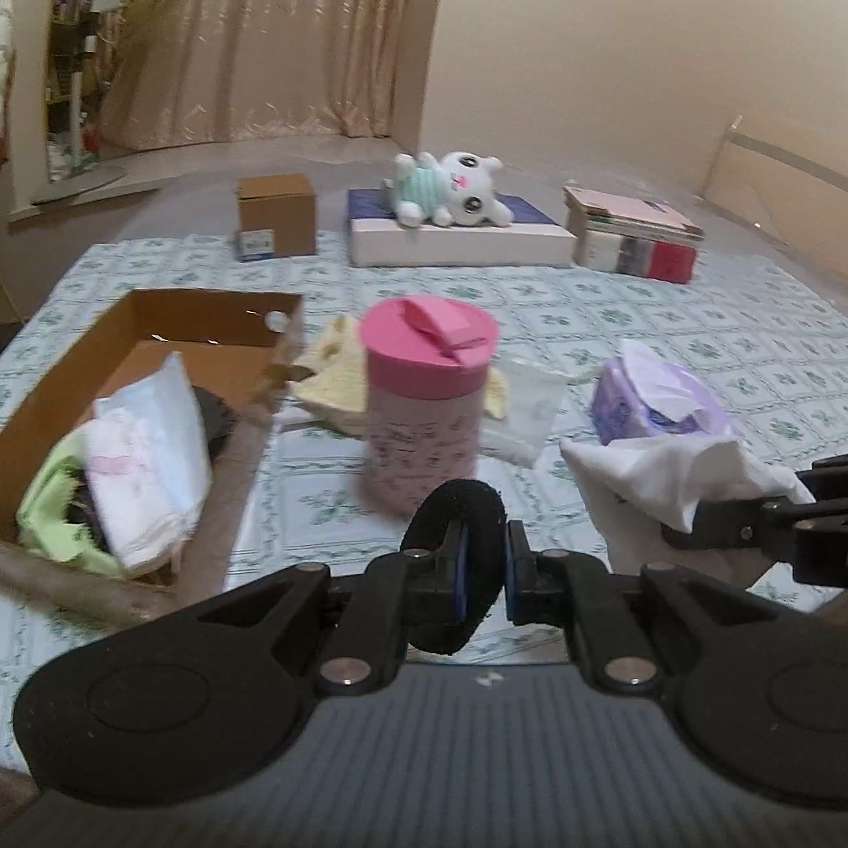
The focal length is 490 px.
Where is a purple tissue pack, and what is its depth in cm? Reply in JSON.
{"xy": [619, 413], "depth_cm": 41.1}
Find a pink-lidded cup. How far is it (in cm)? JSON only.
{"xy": [430, 348], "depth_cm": 28.3}
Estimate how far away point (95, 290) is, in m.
0.51
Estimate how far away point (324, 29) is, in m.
1.51
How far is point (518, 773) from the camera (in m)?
0.04
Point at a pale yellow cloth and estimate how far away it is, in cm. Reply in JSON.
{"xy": [336, 390], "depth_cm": 40.5}
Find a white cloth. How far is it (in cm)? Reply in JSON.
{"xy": [637, 487], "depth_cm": 17.2}
